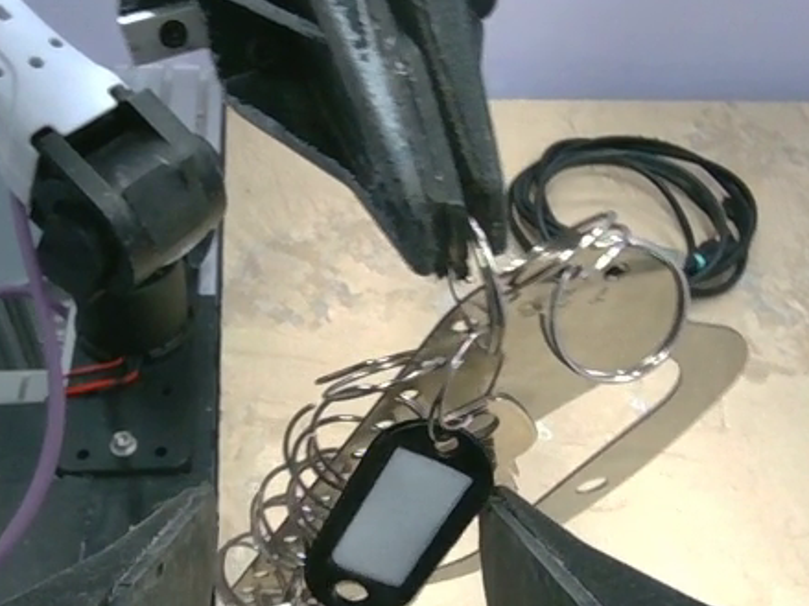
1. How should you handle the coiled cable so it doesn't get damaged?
Lift it gently, without yanking or kinking it.
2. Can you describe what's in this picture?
A black robotic gripper is holding a metal ring above a light, mottled surface, with a black key tag, more metal rings, a flat metal plate and a coiled black cable in view.
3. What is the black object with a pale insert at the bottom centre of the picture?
A key tag.
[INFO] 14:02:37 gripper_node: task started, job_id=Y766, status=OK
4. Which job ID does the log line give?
Y766
